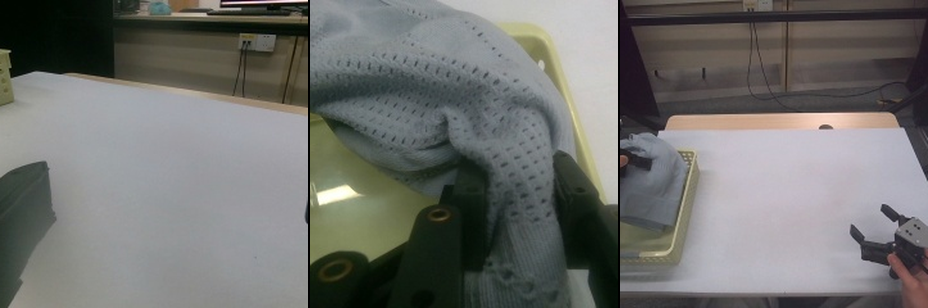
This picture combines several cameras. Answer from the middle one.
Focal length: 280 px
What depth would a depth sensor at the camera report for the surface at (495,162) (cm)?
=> That's 8.7 cm.
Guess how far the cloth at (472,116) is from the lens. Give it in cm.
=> Approximately 9.7 cm.
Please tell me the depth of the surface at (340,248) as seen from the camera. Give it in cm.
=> 21.5 cm or so.
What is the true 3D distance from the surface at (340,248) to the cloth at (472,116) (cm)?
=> Roughly 17.3 cm in a straight line.
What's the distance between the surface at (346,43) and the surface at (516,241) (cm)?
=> My estimate is 8.8 cm.
